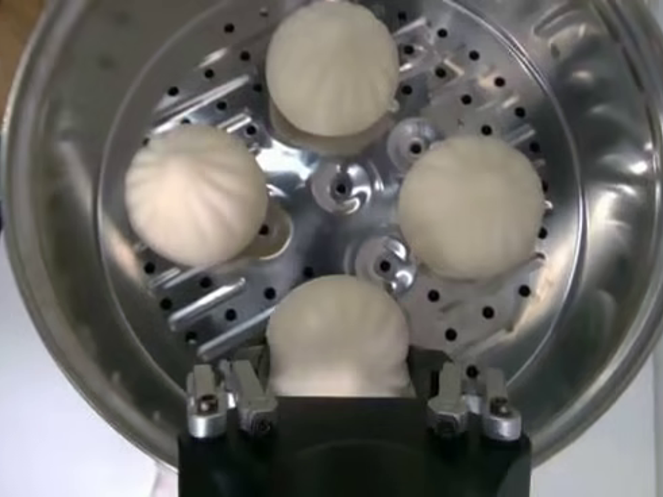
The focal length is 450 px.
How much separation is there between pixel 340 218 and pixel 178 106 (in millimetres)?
118

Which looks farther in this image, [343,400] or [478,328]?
[478,328]

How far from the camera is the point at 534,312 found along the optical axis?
0.24 metres

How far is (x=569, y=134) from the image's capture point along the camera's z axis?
250 mm

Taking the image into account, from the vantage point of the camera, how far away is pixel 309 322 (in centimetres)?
22.1

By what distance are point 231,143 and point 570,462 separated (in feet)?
1.20

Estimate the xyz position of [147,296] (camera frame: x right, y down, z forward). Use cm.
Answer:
(-10.1, 2.6, 24.3)

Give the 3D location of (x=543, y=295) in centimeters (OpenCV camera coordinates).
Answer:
(11.5, 2.5, 24.5)

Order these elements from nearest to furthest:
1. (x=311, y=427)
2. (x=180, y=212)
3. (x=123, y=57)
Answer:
(x=311, y=427) < (x=180, y=212) < (x=123, y=57)

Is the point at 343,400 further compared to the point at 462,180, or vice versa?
the point at 462,180

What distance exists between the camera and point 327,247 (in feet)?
0.83

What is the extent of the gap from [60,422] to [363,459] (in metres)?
0.34

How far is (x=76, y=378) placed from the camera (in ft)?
0.54

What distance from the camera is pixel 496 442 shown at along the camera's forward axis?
14.6 cm

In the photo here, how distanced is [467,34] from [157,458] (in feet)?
0.90

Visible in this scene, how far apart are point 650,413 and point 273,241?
0.36m

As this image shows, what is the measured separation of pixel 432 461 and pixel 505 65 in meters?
0.23

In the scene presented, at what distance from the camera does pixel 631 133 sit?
8.36 inches

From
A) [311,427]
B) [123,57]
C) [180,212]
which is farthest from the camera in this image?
[123,57]

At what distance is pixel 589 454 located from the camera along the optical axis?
0.37m

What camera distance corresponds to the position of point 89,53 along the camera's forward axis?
21.8 cm

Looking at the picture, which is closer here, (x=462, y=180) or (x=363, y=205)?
(x=462, y=180)

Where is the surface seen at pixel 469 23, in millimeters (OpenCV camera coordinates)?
(82, -133, 269)
